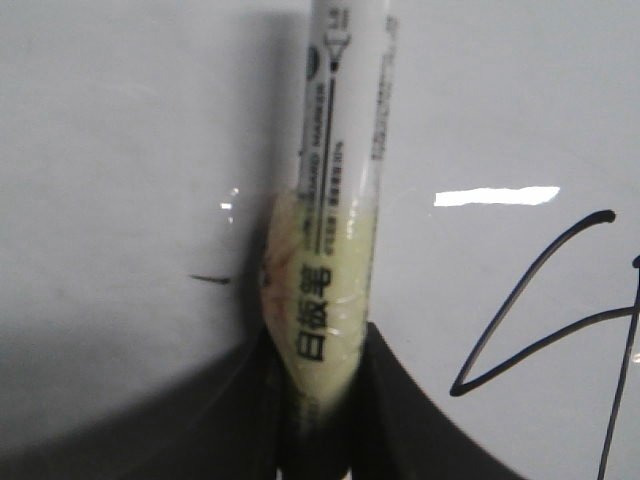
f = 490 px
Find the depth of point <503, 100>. roughly 12.8 centimetres
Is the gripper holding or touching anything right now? Yes, it appears to be gripping a marker with a white barrel, in dark jaws at the bottom of the view.
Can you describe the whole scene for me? A white-barrelled marker with dark printed text runs up the middle of the view in front of a smooth, pale grey surface. Black pen strokes are drawn on the surface to the right, with a short dark mark on the left. A bright streak of reflected light shows above the strokes, and dark gripper parts are at the bottom.
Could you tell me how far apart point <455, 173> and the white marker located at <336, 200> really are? roughly 5.0 centimetres
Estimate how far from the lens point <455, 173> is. roughly 12.9 centimetres
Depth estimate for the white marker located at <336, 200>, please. roughly 9.2 centimetres
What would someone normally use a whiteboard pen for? It is normally used for writing or drawing on a whiteboard, with ink that can be wiped off.
